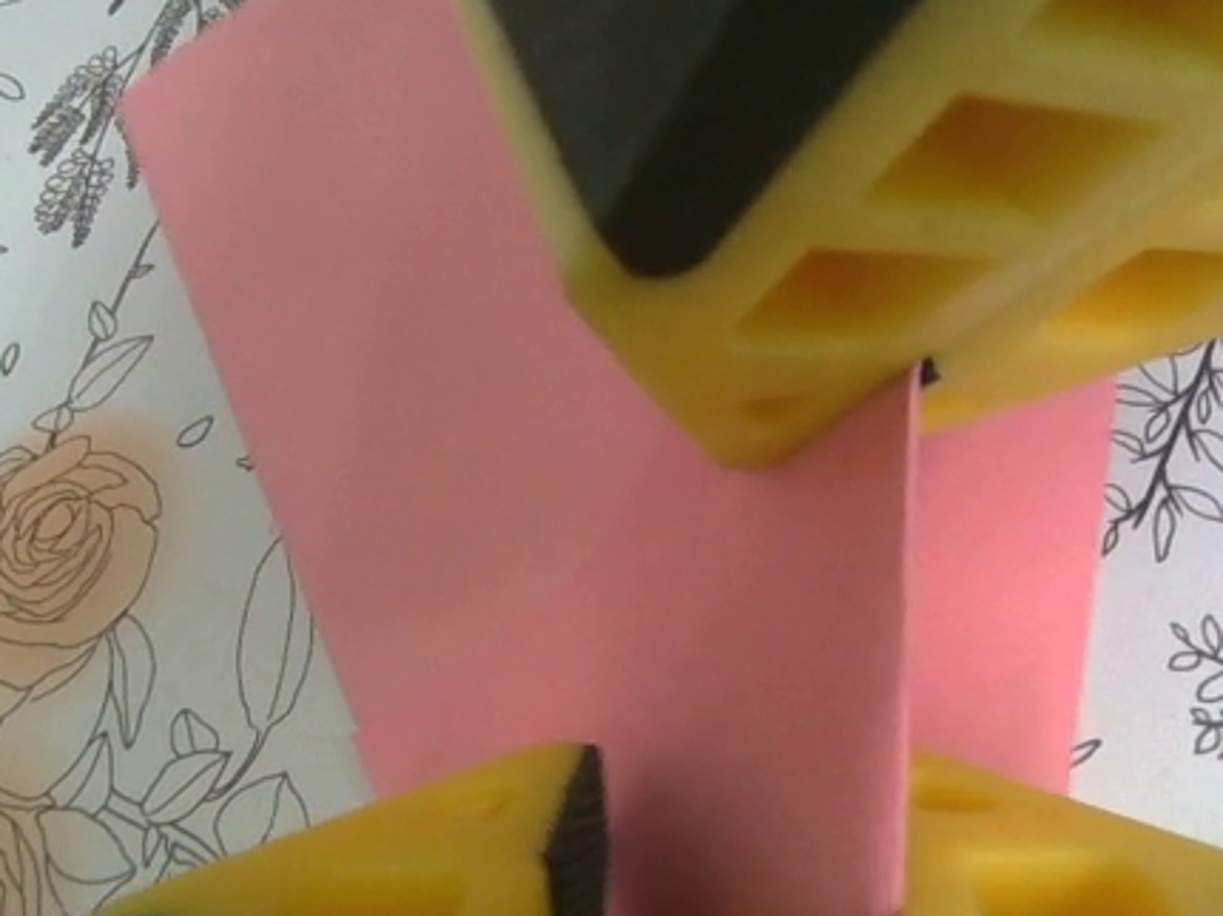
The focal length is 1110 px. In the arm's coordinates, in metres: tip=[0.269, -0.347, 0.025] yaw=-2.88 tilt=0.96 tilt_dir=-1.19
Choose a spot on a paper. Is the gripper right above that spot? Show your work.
Paper: at (527, 567)
Spot straight below the gripper: (713, 791)
Offset right in the image ~ -0.020 m
Offset up in the image ~ 0.023 m
Image right, in the arm's axes = (cos(yaw), sin(yaw)) = (cos(-2.88), sin(-2.88)) = (-0.966, -0.259)
Image up, in the arm's axes = (-sin(yaw), cos(yaw)) = (0.259, -0.966)
Move = offset right * image right + offset up * image up = -0.020 * (-0.966, -0.259) + 0.023 * (0.259, -0.966) = (0.025, -0.017) m
New position = tip + move = (0.269, -0.347) + (0.025, -0.017) = (0.294, -0.364) m
Length of the move = sqrt(0.025**2 + (-0.017)**2) = 0.030 m
Lined up (within 0.02 m)? 0.030 >= 0.02, so no
